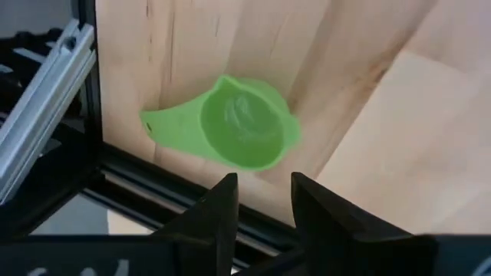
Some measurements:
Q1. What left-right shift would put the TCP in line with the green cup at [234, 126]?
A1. Left 1.7 cm.

